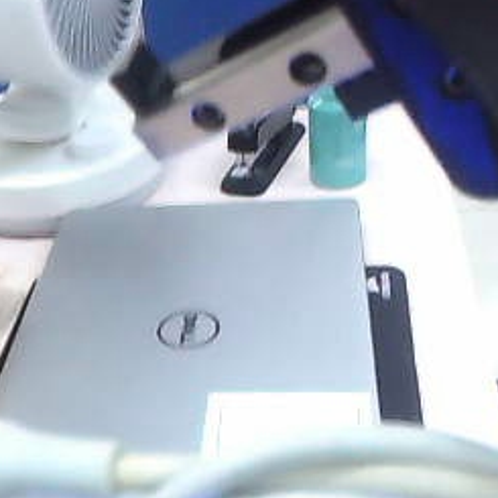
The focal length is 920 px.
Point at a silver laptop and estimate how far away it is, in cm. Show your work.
Position in the image: (163, 305)
Endpoints: (14, 335), (369, 322)
Size in pixels = √((369 − 14)² + (335 − 322)²) = 355 px
Physical size ≈ 22.7 cm
Distance = focal length × physical size / size in pixels = 920 × 22.7 / 355 = 58.8 cm
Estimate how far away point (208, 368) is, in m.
0.548
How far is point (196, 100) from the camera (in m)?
0.166
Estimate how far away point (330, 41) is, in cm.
15.0
